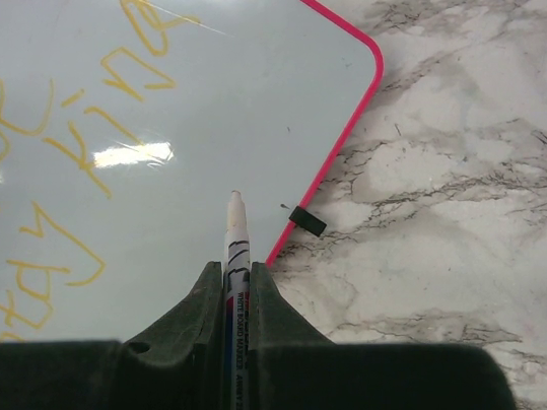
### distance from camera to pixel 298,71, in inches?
11.9

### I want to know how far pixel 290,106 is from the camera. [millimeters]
308

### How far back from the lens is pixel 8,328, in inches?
12.5

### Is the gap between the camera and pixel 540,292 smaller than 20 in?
yes

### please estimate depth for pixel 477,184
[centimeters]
31.4

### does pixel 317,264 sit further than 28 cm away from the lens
yes

